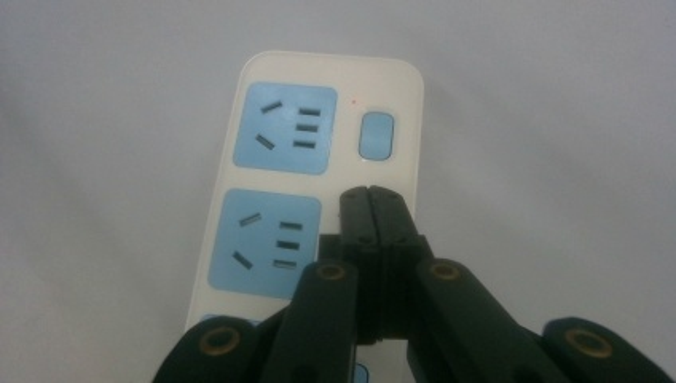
Input: How long is the blue switch near column 375, row 136 physically? Report lengths in cm. No need to be exact.
Output: 2
Input: What gripper opening do I need for the blue switch near column 375, row 136? Report lengths in cm. No need to be exact.
Output: 1
Input: What's the length of the vector from the blue switch near column 375, row 136 to the strip near column 279, row 160? Report lengths in cm. No need to be exact.
Output: 3
